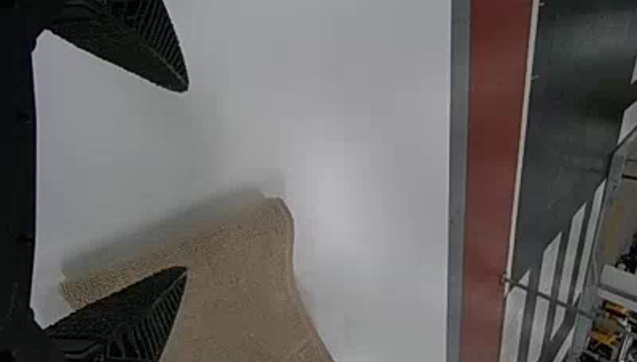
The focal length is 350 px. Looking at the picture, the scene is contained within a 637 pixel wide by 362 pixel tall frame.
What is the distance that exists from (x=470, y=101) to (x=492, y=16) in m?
0.530

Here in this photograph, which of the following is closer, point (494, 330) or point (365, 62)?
point (365, 62)

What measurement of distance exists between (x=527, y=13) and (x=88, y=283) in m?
2.942

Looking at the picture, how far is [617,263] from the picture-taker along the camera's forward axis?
22.198 feet

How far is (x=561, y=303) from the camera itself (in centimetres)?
270.3

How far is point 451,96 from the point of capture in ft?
6.532

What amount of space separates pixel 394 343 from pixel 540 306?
15.214 feet

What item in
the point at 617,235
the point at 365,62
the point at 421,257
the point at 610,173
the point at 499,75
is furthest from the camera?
the point at 617,235

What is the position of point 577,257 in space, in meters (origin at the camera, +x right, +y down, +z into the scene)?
(3.739, 1.106, 4.868)

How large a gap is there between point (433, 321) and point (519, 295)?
358.4 cm

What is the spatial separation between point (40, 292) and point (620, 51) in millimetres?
5664

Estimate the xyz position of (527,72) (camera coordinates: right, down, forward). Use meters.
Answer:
(1.584, -0.820, 2.552)

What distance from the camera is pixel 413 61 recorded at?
0.421 m

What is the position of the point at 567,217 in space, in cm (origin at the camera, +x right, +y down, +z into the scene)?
(304.7, 44.8, 412.2)

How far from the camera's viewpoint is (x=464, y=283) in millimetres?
2666

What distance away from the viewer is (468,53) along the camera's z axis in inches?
79.05

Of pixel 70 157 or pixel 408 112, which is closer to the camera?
pixel 70 157

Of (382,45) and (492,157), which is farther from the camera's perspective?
(492,157)

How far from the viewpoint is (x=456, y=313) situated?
269.4 cm

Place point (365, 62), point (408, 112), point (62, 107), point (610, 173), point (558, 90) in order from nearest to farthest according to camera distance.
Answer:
point (62, 107), point (365, 62), point (408, 112), point (558, 90), point (610, 173)

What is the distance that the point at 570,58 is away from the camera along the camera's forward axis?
306.2 centimetres

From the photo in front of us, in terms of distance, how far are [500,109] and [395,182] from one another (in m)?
2.347

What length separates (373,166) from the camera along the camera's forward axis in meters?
0.420
